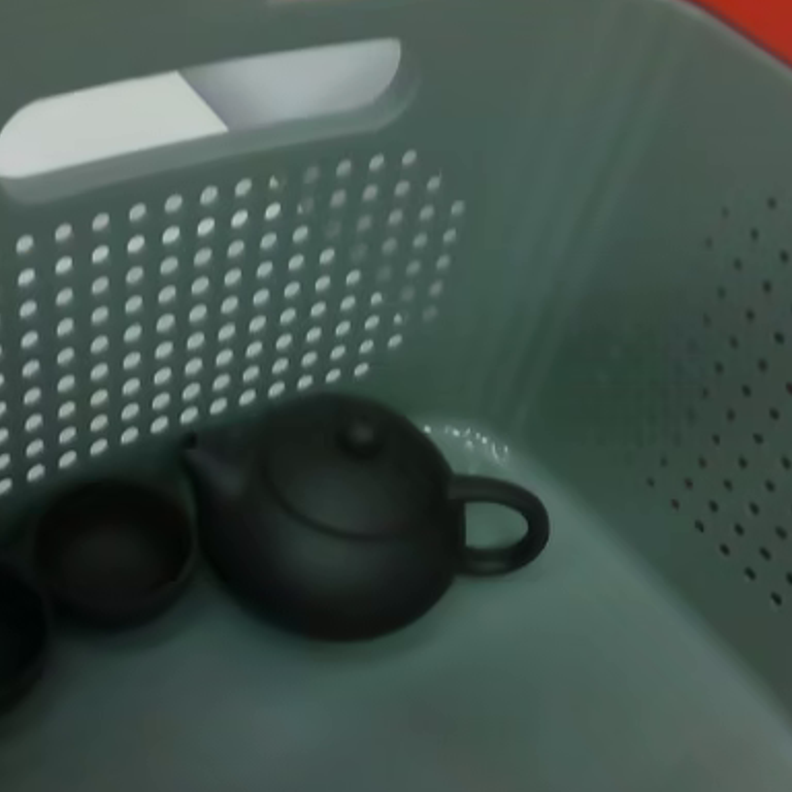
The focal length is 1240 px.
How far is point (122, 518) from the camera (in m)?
0.37
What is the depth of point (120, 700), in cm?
35.3
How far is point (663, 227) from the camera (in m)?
0.35
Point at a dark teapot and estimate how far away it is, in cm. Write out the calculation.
Pixel: (331, 504)
Endpoints: (325, 394), (408, 621)
Size in pixels = √((408 − 325)² + (621 − 394)²) = 242 px
Actual size ≈ 7.2 cm
Distance = focal length × actual size ÷ size in pixels = 1240 × 7.2 ÷ 242 = 36.9 cm
